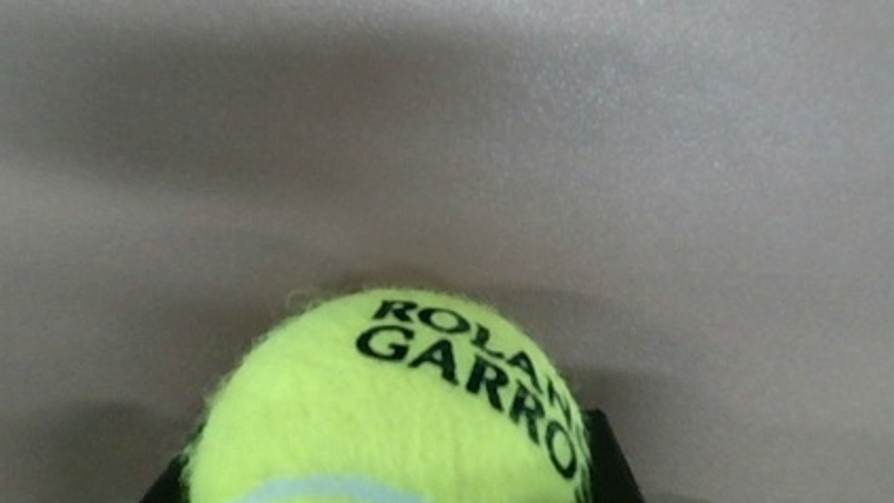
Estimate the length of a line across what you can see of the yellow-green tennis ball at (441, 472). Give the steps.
Physical span ≈ 6.0 cm
Edges: (187, 472), (588, 472)
Apparent span = 588 - 187 = 401 px
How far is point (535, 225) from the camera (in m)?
0.159
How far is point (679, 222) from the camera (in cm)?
16.0
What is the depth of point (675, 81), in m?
0.157
